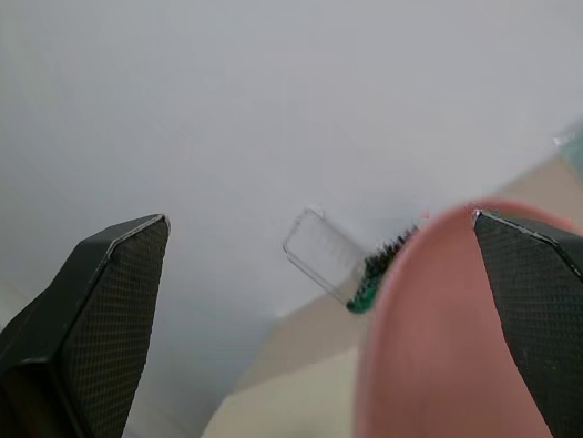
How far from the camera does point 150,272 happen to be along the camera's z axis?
8.9 cm

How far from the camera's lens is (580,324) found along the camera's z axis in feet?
0.226

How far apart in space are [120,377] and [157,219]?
0.120 ft

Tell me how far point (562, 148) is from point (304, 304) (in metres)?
0.557

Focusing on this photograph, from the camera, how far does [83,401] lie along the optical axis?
0.201 feet

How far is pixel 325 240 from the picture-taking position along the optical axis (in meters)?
0.738

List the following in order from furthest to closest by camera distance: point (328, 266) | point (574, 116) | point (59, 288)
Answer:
point (328, 266), point (574, 116), point (59, 288)

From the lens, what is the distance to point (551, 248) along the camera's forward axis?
7.5cm

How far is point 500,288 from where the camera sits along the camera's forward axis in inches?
3.73

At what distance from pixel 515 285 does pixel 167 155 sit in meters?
0.796

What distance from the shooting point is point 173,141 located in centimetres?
79.5

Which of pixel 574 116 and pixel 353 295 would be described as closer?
pixel 574 116

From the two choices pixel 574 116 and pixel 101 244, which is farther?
pixel 574 116

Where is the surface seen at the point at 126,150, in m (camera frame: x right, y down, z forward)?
(-0.327, -0.137, 0.857)

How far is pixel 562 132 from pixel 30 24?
0.875 metres

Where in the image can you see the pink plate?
(431, 367)

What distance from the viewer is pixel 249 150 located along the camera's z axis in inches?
29.34

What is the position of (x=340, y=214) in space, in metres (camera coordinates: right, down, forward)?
(0.083, -0.008, 0.742)
